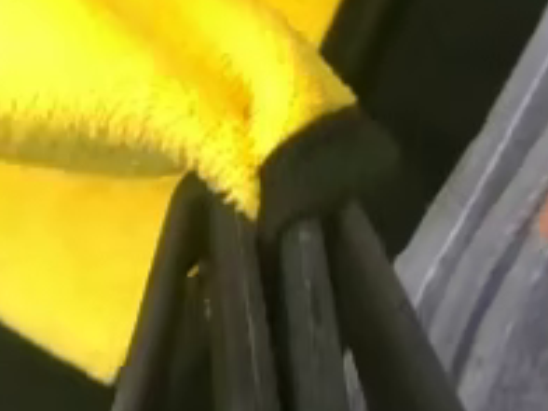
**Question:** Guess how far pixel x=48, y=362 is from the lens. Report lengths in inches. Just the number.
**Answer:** 8.1

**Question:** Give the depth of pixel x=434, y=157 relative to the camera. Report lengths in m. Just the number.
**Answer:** 0.212

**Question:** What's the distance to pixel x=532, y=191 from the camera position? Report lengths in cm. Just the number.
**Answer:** 18.6

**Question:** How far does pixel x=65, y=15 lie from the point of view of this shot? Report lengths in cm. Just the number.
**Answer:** 14.6

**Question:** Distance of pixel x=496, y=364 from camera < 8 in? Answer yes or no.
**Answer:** Yes.

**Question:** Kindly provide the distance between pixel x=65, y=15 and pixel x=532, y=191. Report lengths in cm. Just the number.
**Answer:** 9.8

